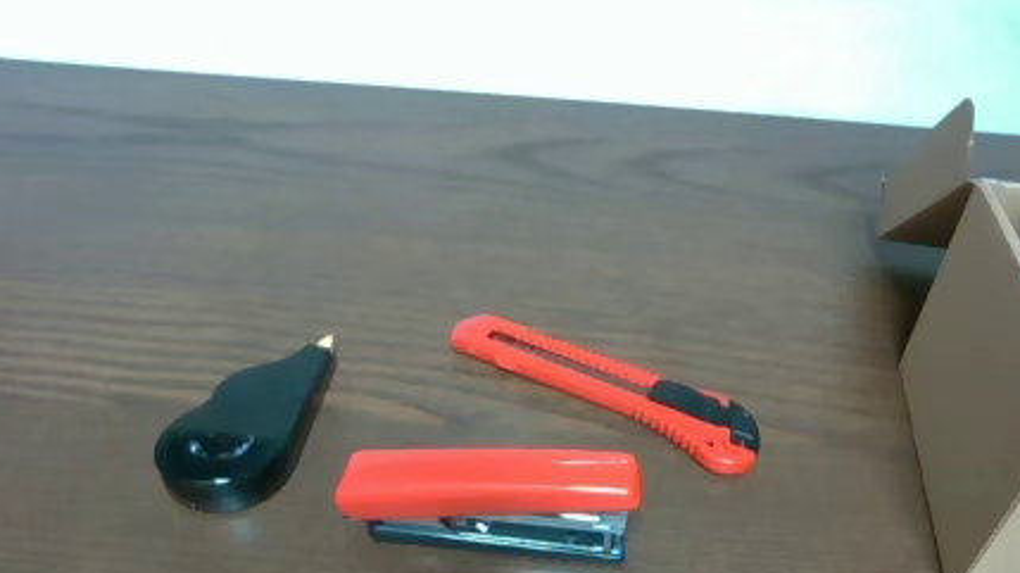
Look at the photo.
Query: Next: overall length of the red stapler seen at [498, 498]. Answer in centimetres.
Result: 9.9 cm
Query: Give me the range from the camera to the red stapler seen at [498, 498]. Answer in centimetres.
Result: 25.6 cm
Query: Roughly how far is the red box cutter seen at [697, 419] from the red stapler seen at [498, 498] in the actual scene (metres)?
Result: 0.100 m
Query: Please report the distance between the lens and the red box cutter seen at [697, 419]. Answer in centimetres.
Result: 31.9 cm
